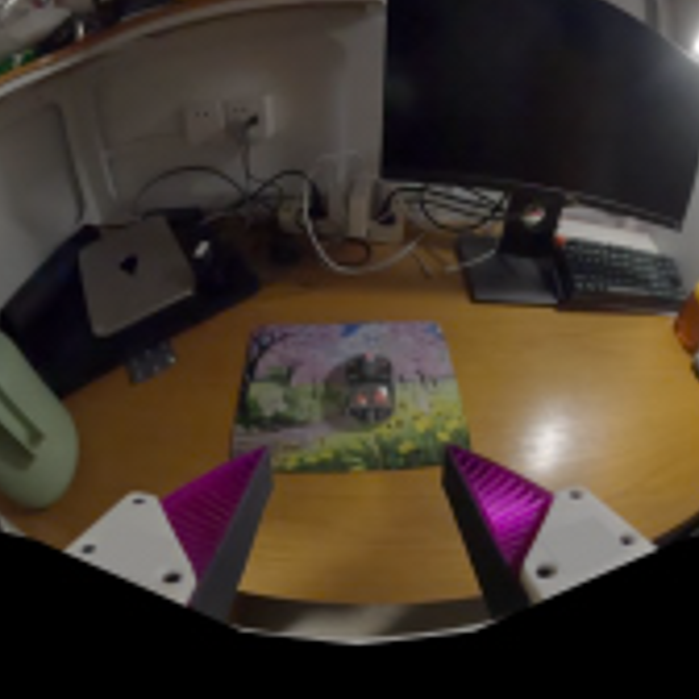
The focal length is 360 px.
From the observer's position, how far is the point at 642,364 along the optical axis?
0.452 m

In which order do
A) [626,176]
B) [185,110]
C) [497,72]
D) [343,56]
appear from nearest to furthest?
1. [497,72]
2. [626,176]
3. [343,56]
4. [185,110]

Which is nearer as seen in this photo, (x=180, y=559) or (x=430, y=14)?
(x=180, y=559)

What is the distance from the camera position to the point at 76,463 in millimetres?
342

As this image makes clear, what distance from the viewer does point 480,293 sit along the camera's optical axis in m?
0.543

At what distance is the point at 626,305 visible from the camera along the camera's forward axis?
51.6 centimetres

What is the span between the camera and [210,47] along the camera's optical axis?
17.99 inches

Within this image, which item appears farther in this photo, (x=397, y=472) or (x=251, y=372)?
(x=251, y=372)

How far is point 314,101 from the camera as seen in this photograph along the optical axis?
1.806ft

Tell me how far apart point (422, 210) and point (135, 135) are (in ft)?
2.113

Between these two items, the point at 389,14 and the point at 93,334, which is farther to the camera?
the point at 93,334

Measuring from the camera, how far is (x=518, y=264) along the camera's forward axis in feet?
1.941

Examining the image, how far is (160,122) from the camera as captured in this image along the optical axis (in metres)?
0.569

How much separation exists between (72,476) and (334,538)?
1.074ft

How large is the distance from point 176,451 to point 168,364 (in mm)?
133

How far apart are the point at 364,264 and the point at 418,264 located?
0.094 m

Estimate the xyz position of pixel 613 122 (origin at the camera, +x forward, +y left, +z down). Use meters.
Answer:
(0.319, -0.363, -0.299)

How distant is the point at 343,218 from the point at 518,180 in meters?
0.305

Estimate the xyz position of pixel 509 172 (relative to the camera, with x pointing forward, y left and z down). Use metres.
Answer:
(0.403, -0.210, -0.228)

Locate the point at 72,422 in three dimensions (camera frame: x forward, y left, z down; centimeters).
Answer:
(35.2, 34.9, 10.2)

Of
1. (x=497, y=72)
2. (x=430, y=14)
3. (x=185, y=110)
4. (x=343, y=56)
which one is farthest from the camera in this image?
(x=185, y=110)

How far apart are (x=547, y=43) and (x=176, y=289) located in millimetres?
608

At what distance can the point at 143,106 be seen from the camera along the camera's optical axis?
534 millimetres
